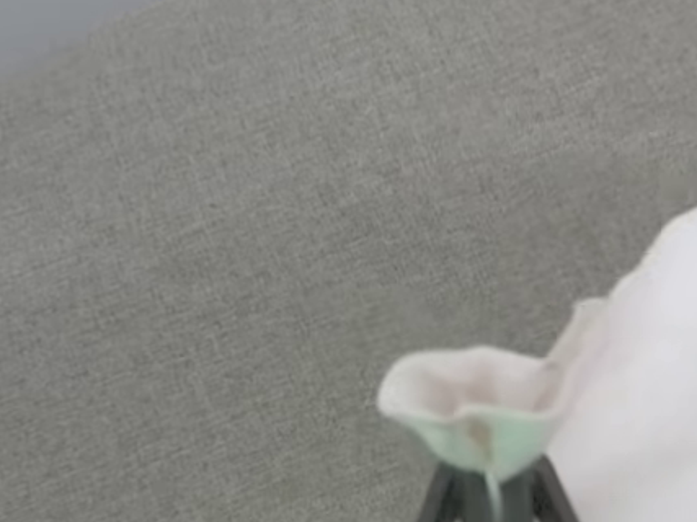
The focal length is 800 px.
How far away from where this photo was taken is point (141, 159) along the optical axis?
0.298m

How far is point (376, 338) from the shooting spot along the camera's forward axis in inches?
10.18

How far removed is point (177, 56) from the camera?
30.2 centimetres

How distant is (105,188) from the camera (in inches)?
11.75

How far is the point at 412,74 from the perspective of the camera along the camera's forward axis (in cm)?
28.9

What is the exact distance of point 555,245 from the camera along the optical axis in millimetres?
257

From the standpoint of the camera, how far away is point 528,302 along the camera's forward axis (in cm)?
25.1

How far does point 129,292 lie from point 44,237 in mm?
38

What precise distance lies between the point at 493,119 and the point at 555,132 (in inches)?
0.85

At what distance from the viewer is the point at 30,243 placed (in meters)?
0.299

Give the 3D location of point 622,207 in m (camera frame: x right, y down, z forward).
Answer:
(0.090, -0.018, 0.257)

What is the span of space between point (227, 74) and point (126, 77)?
0.115 ft

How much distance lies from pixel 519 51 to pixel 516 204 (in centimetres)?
5.8

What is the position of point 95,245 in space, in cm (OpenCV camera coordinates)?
(-8.3, -0.4, 29.3)

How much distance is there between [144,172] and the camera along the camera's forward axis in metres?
0.297

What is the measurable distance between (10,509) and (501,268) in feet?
0.568

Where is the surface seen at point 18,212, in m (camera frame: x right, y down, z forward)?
(-0.111, -0.016, 0.304)

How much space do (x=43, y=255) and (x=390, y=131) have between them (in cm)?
12.5
